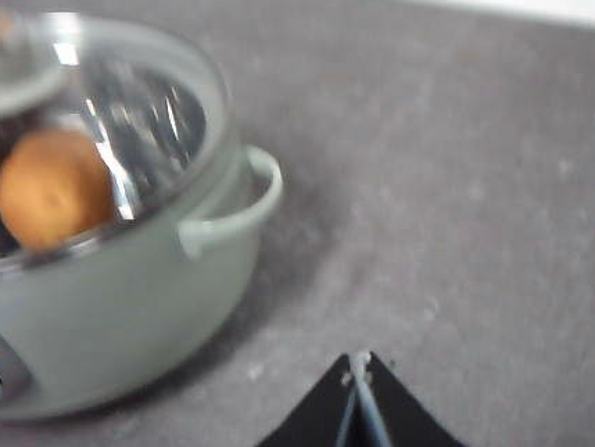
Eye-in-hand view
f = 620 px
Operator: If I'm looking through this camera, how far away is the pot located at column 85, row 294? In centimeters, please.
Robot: From the lens, the pot located at column 85, row 294 is about 30.6 centimeters away.
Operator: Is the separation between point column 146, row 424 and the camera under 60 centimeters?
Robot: Yes
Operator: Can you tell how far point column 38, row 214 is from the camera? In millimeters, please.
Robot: Point column 38, row 214 sits 380 millimeters from the camera.
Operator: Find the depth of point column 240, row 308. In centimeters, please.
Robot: In this image, the depth of point column 240, row 308 is roughly 43.5 centimeters.
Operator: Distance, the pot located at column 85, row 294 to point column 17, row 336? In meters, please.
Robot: The Euclidean distance from the pot located at column 85, row 294 to point column 17, row 336 measures 0.036 meters.
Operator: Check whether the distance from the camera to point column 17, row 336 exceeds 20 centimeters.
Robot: Yes
